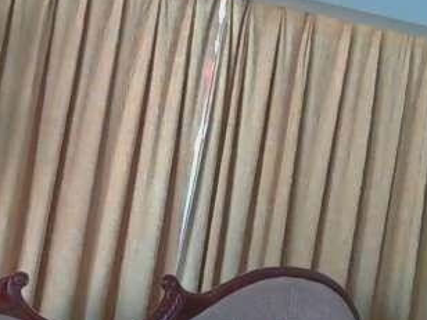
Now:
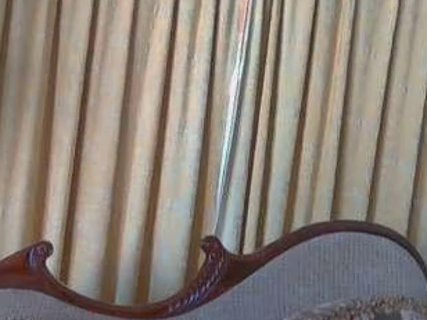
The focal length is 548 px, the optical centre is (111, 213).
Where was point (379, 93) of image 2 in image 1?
[325, 157]
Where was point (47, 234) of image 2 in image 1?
[24, 267]
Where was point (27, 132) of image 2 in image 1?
[10, 174]
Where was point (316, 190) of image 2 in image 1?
[268, 240]
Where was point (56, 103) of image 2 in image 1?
[38, 149]
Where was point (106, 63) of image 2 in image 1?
[85, 117]
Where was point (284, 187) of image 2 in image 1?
[240, 236]
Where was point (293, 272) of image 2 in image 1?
[239, 310]
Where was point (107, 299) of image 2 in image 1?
out of view
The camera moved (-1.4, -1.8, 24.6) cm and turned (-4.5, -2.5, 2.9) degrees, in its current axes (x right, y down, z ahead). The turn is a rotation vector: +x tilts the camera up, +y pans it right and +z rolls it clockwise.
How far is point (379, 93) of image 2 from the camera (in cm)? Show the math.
Same point in image 1: (325, 157)
Lens distortion: small
Corrected for the turn = (325, 157) rotated by (4.5, 2.5, -2.9) degrees = (352, 100)
Shift in x = 352 - 379 = -27 px
Pixels from centre = 352 - 111 = 241 px
Depth = (focal length * move right - pixels from centre * move ahead) / shift = (548 * (-1.4) - 241 * 24.6) / (-27) = (-767.2 - 5928.6) / (-27) = -6695.8 / (-27) = 248.0 cm
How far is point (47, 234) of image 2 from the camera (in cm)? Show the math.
Same point in image 1: (24, 267)
Lens distortion: small
Corrected for the turn = (24, 267) rotated by (4.5, 2.5, -2.9) degrees = (50, 227)
Shift in y = 227 - 234 = -7 px, too small to triangulate
Depth ≈ 231.9 cm
